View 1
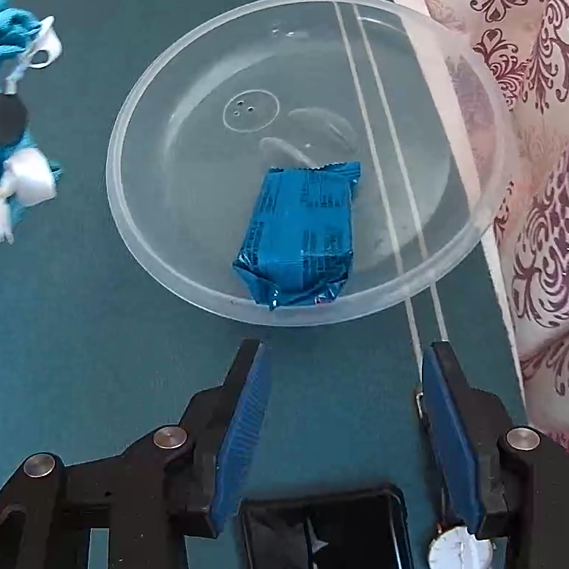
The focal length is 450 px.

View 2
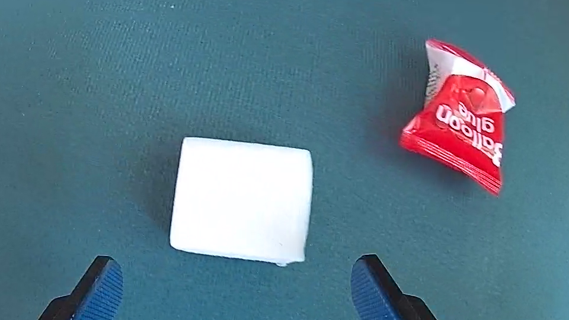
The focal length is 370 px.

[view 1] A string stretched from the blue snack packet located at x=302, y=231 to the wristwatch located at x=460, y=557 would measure 16.5 cm.
